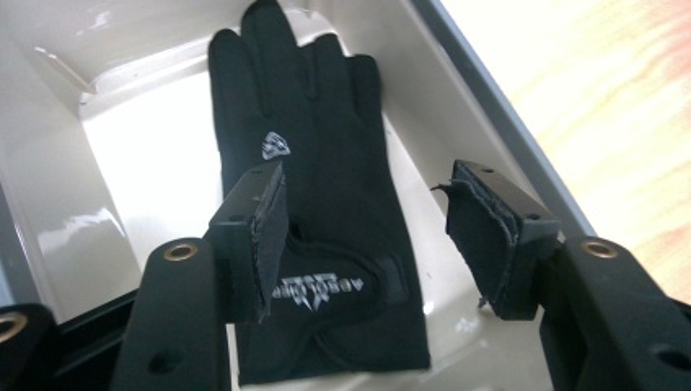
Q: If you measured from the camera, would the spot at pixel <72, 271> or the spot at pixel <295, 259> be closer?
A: Of the spot at pixel <72, 271> and the spot at pixel <295, 259>, the lower depth value goes to the spot at pixel <72, 271>.
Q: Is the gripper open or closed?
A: Open
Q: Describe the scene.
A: A black glove with pale printed logos lies in a light-coloured plastic bin, seen between the two dark jaws of a gripper. A light wood-grain surface is visible beside the bin at the upper right.
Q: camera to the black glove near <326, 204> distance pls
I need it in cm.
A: The camera sees the black glove near <326, 204> at a depth of 18.3 centimetres.
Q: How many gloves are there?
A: One
